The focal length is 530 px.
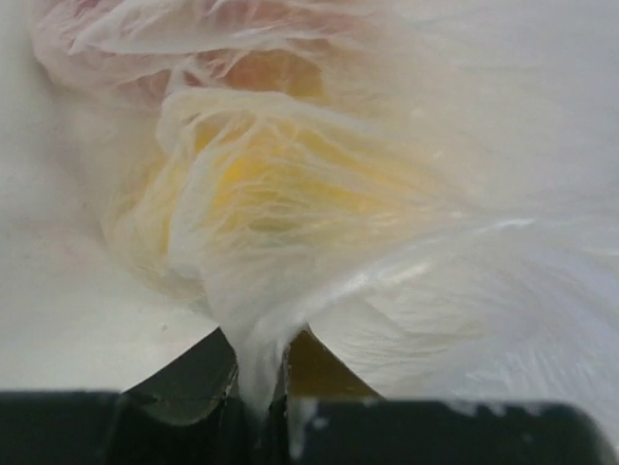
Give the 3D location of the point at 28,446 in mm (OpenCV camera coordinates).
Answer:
(-17, 13, 30)

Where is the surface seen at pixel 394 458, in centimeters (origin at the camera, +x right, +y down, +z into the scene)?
(0.5, 1.3, 3.1)

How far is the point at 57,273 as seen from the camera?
0.244 meters

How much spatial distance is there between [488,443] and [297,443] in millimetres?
11

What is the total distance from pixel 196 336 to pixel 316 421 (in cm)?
29.6

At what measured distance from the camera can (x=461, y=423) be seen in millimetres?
32

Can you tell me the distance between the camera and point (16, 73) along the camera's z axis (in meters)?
0.223

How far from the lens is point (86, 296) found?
257 millimetres

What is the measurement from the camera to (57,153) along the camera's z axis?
240 mm

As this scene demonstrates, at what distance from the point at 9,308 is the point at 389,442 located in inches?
9.46

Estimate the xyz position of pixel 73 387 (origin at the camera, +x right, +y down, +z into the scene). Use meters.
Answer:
(-0.117, 0.077, 0.254)

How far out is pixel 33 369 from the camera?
0.237 metres

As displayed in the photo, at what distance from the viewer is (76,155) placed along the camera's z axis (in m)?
0.246

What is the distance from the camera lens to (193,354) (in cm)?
9.5

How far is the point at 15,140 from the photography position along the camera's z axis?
0.225m

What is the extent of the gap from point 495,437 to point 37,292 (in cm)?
24.7
